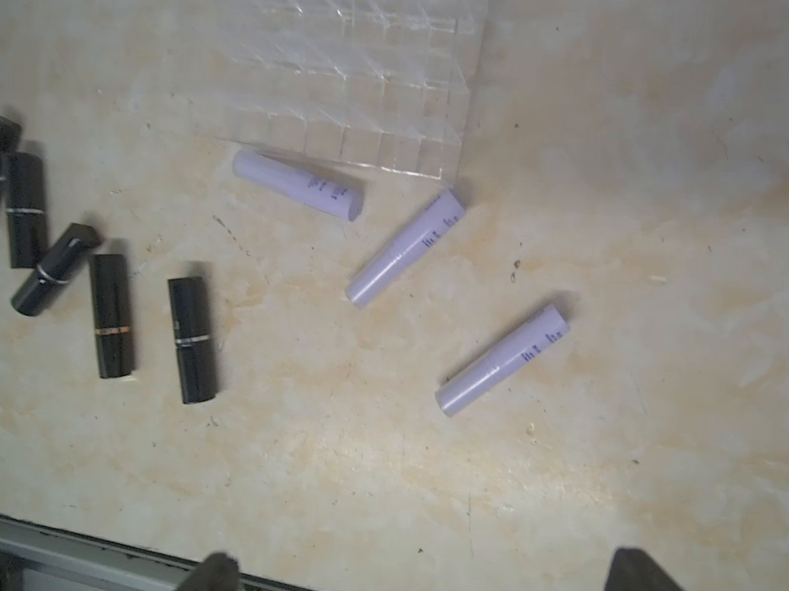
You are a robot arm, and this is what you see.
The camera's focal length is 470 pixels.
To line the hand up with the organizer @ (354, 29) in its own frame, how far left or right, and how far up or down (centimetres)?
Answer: Left: 4.2 cm; up: 9.4 cm.
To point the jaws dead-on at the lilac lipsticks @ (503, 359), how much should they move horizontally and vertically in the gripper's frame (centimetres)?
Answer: Right: 4.1 cm; down: 5.4 cm.
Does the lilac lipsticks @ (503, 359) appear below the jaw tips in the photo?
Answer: No.
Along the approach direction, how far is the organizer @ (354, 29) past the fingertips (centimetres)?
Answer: 24.0 cm.
